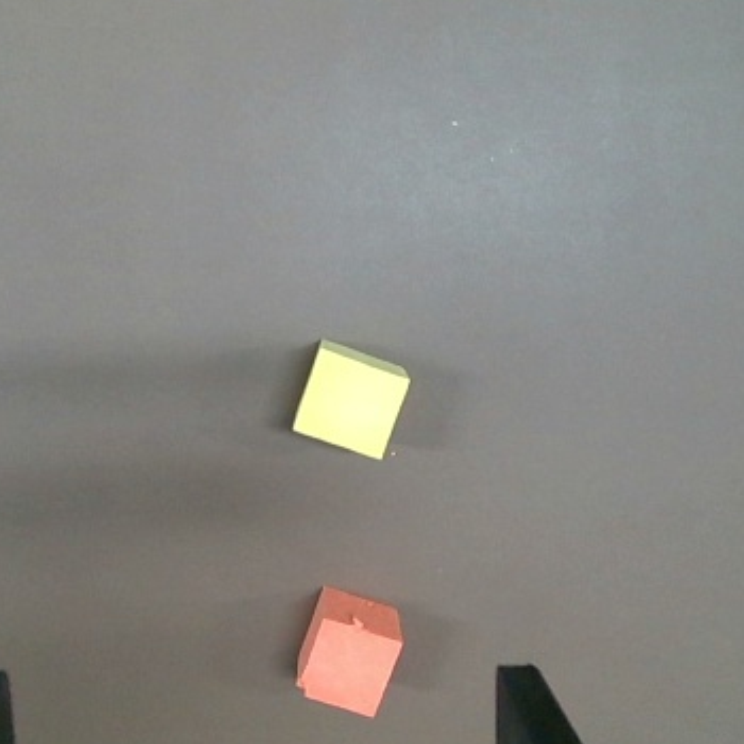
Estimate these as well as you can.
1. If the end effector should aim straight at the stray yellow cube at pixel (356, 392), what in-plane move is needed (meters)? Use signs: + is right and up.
(0.044, 0.007)
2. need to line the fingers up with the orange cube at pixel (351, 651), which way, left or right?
right
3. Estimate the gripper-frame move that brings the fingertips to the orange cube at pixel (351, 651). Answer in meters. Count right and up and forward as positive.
(0.043, -0.176, 0.390)
